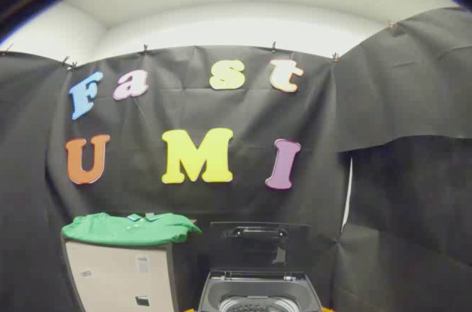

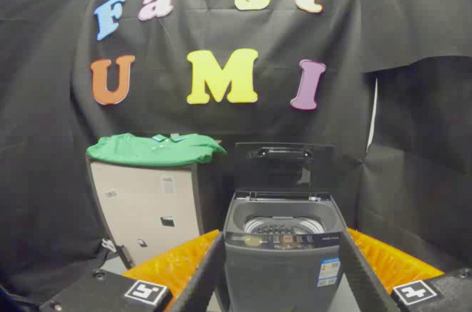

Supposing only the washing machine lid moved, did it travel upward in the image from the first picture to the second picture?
Yes.

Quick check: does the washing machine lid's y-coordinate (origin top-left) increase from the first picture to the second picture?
No.

